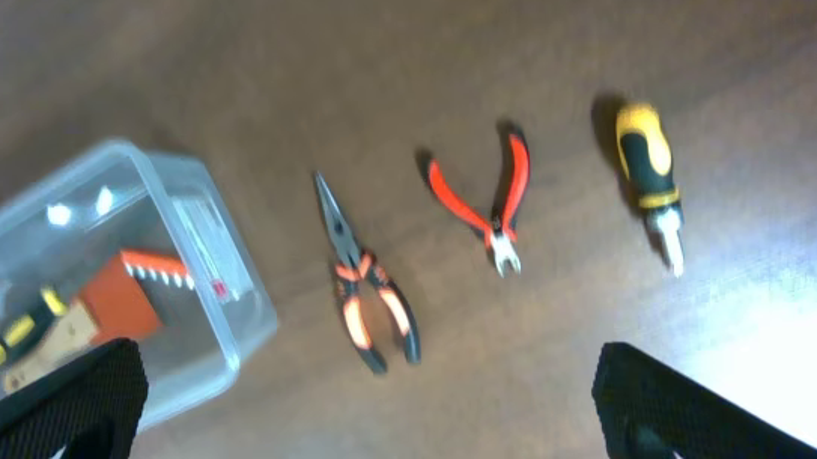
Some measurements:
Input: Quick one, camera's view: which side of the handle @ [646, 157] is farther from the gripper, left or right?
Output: right
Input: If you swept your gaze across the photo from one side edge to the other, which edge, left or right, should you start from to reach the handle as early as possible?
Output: right
